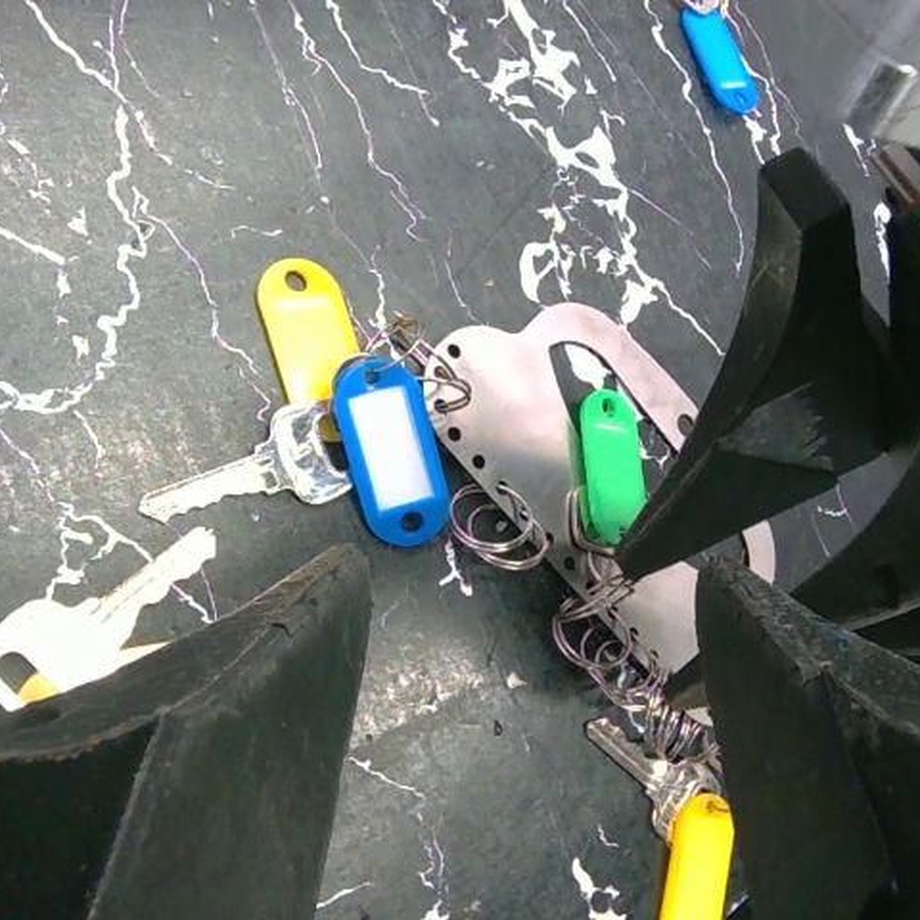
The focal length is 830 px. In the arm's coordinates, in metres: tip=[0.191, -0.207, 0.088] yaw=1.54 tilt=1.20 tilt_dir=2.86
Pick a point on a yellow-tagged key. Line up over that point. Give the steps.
Yellow-tagged key: pixel (301, 296)
Where the gripper would land: (371, 599)
Error right in the picture ≈ -0.025 m
Error up in the picture ≈ 0.075 m
Picture right, in the arm's axes = (cos(yaw), sin(yaw)) = (cos(1.54), sin(1.54)) = (0.031, 1.000)
Picture up, in the arm's axes = (-sin(yaw), cos(yaw)) = (-1.000, 0.031)
Move = error right · picture right + error up · picture up = -0.025 · (0.031, 1.000) + 0.075 · (-1.000, 0.031) = (-0.076, -0.023) m
Goal = tip + move = (0.191, -0.207) + (-0.076, -0.023) = (0.115, -0.230) m
Distance to move = √((-0.076)² + (-0.023)²) = 0.079 m
Lined up before the move (within 0.02 m)? 0.079 ≥ 0.02, so no
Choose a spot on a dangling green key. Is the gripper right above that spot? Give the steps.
Dangling green key: pixel (610, 445)
Where the gripper would land: (371, 599)
Error right in the picture ≈ 0.070 m
Error up in the picture ≈ 0.049 m
Picture right, in the arm's axes = (cos(yaw), sin(yaw)) = (cos(1.54), sin(1.54)) = (0.031, 1.000)
Picture up, in the arm's axes = (-sin(yaw), cos(yaw)) = (-1.000, 0.031)
Move = error right · picture right + error up · picture up = 0.070 · (0.031, 1.000) + 0.049 · (-1.000, 0.031) = (-0.047, 0.072) m
Goal = tip + move = (0.191, -0.207) + (-0.047, 0.072) = (0.144, -0.135) m
Distance to move = √((-0.047)² + 0.072²) = 0.086 m
Lined up (within 0.02 m)? 0.086 ≥ 0.02, so no
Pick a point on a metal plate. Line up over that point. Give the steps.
Metal plate: pixel (505, 436)
Where the gripper would land: (371, 599)
Error right in the picture ≈ 0.036 m
Error up in the picture ≈ 0.047 m
Picture right, in the arm's axes = (cos(yaw), sin(yaw)) = (cos(1.54), sin(1.54)) = (0.031, 1.000)
Picture up, in the arm's axes = (-sin(yaw), cos(yaw)) = (-1.000, 0.031)
Move = error right · picture right + error up · picture up = 0.036 · (0.031, 1.000) + 0.047 · (-1.000, 0.031) = (-0.046, 0.037) m
Goal = tip + move = (0.191, -0.207) + (-0.046, 0.037) = (0.145, -0.170) m
Distance to move = √((-0.046)² + 0.037²) = 0.059 m
Lined up before the move (within 0.02 m)? 0.059 ≥ 0.02, so no
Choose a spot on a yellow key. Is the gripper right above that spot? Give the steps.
Yellow key: pixel (702, 832)
Where the gripper would land: (371, 599)
Error right in the picture ≈ 0.106 m
Error up in the picture ≈ -0.065 m
Picture right, in the arm's axes = (cos(yaw), sin(yaw)) = (cos(1.54), sin(1.54)) = (0.031, 1.000)
Picture up, in the arm's axes = (-sin(yaw), cos(yaw)) = (-1.000, 0.031)
Move = error right · picture right + error up · picture up = 0.106 · (0.031, 1.000) + (-0.065) · (-1.000, 0.031) = (0.068, 0.104) m
Goal = tip + move = (0.191, -0.207) + (0.068, 0.104) = (0.259, -0.103) m
Distance to move = √(0.068² + 0.104²) = 0.124 m
Lined up (within 0.02 m)? 0.124 ≥ 0.02, so no
